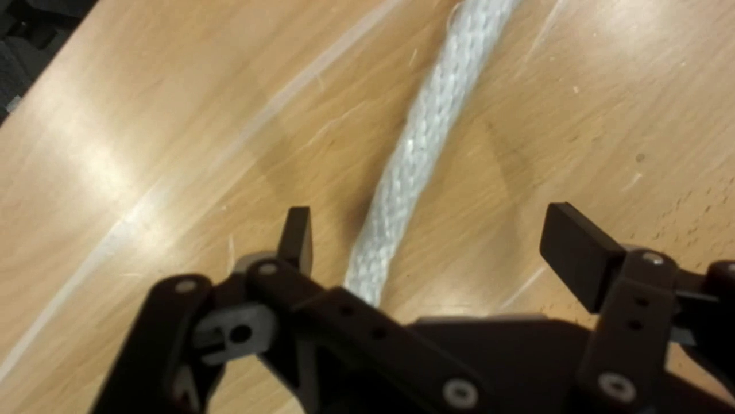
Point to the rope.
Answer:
(419,138)

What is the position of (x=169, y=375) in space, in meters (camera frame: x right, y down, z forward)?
(-0.036, 0.030, 0.076)

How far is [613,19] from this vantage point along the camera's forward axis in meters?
0.149

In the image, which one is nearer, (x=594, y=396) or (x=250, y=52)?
(x=594, y=396)

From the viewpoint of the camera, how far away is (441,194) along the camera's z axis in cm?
16.7

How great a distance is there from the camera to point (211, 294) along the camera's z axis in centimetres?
10.3

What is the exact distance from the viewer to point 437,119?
15.2 centimetres

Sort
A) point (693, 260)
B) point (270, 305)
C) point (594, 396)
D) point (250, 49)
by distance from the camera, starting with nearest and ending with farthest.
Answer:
1. point (594, 396)
2. point (270, 305)
3. point (250, 49)
4. point (693, 260)

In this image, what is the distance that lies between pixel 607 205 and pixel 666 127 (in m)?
0.035

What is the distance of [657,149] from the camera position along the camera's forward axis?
163 millimetres

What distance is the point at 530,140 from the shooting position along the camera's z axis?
6.33 inches

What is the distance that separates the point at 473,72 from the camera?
149 mm

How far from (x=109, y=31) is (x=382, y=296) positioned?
0.145 metres

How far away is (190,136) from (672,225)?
19.6 cm

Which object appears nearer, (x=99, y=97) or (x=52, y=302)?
(x=99, y=97)

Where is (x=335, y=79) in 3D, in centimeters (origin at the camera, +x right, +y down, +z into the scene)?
(-1.3, -4.7, 15.4)

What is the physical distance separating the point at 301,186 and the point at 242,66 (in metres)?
0.049

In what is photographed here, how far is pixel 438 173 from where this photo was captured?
16.4 centimetres
